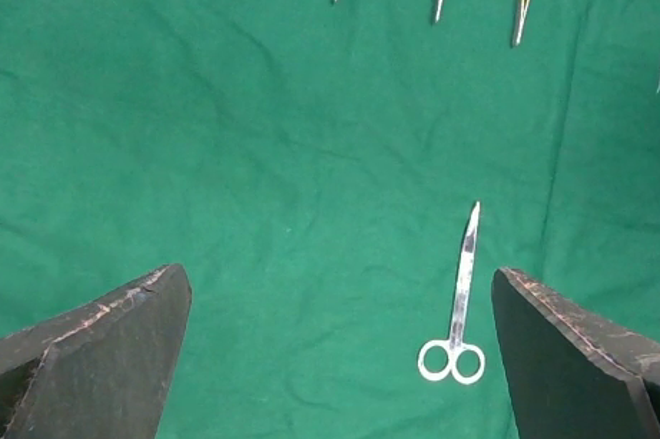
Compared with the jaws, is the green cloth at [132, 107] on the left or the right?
left
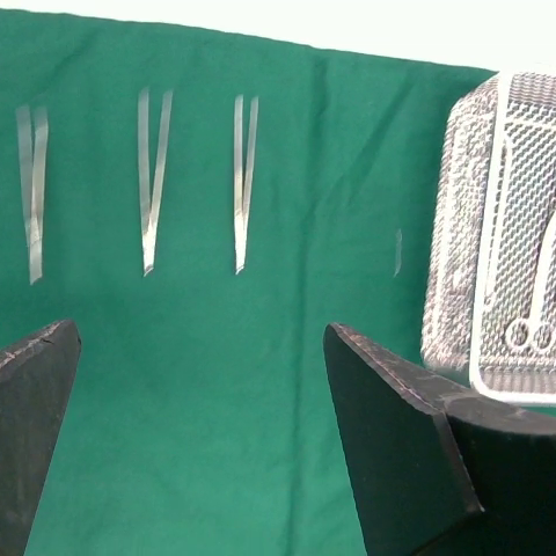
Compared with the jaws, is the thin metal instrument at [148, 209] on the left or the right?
left
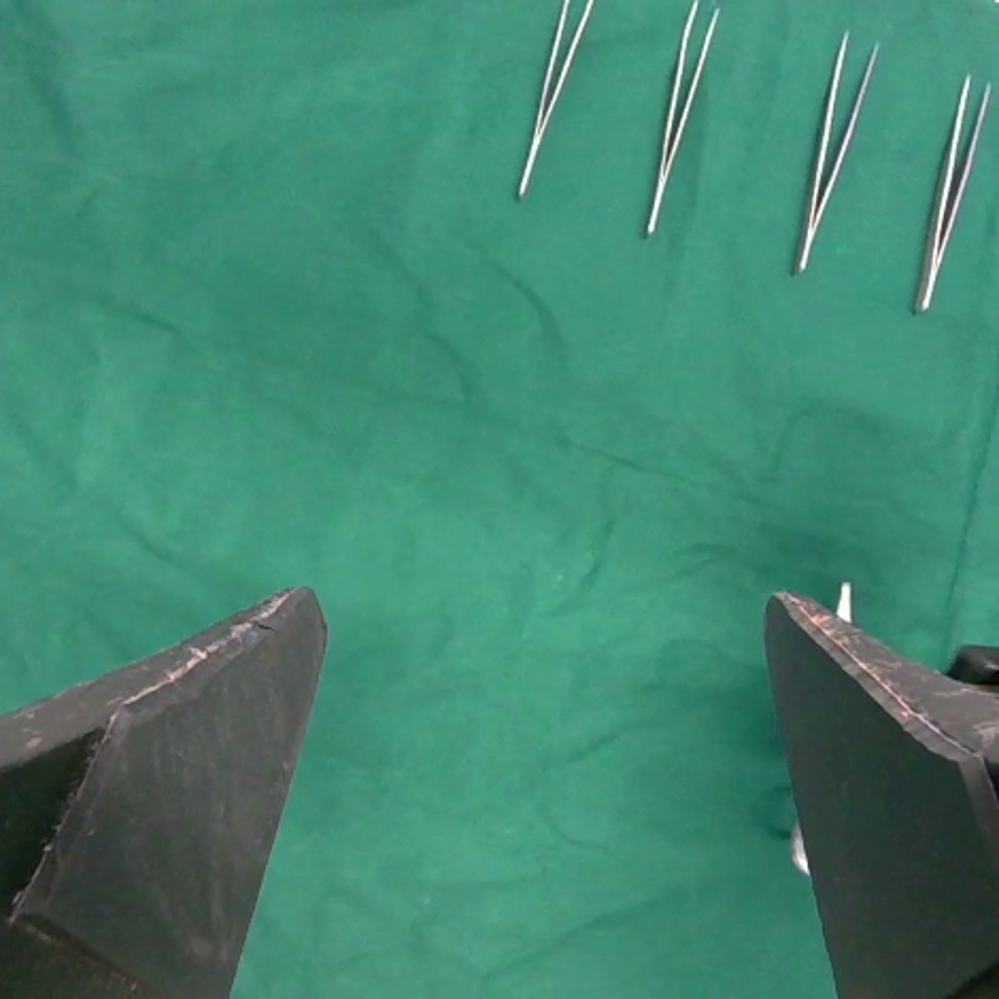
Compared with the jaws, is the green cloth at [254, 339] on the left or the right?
left
